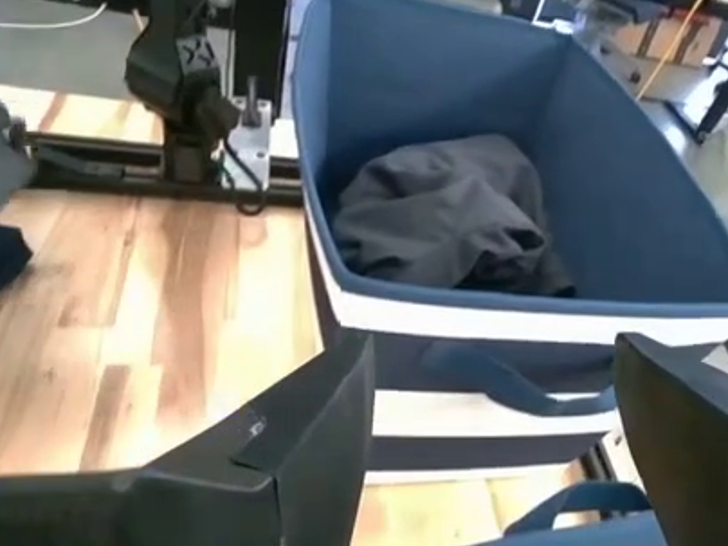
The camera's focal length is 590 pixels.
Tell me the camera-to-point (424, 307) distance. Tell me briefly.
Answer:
Approximately 0.283 m.
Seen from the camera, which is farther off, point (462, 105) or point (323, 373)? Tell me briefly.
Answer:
That would be point (462, 105).
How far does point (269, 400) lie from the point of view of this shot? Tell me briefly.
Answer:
Somewhere near 0.078 m.
